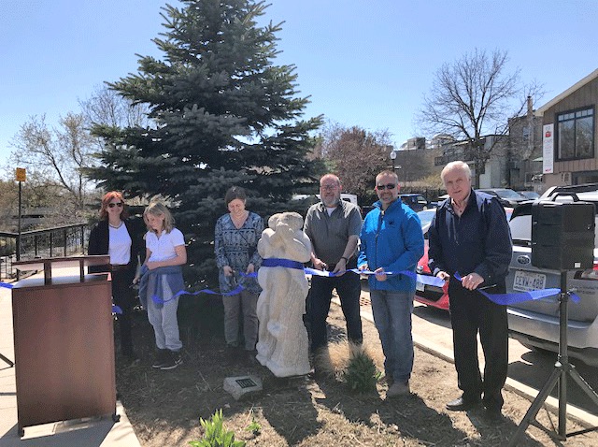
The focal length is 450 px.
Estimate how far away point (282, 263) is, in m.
4.016
